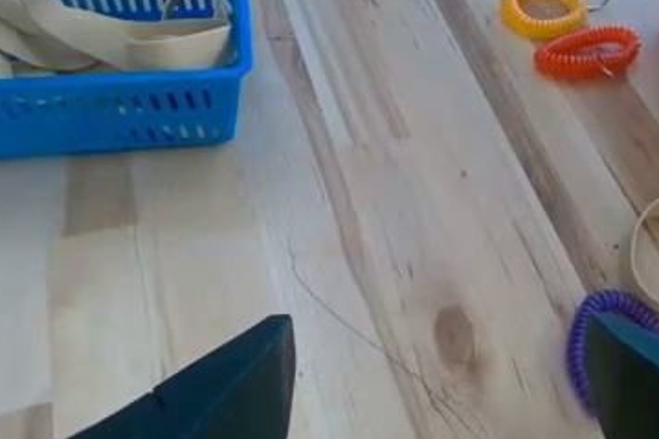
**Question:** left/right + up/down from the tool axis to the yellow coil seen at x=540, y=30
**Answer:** Shift 73 millimeters to the right and 45 millimeters up.

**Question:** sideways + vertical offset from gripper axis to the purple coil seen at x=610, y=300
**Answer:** To line the gripper up with the purple coil seen at x=610, y=300 in its own frame, it should move 82 millimeters to the right and 62 millimeters down.

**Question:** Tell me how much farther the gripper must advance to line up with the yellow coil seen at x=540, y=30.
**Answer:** 269 millimeters from the fingertips.

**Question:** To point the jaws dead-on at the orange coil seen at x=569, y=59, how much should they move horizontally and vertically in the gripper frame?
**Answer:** To line the gripper up with the orange coil seen at x=569, y=59 in its own frame, it should move 86 millimeters to the right and 30 millimeters up.

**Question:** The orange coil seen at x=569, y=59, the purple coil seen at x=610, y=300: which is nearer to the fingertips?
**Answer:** Pretty sure it's the purple coil.

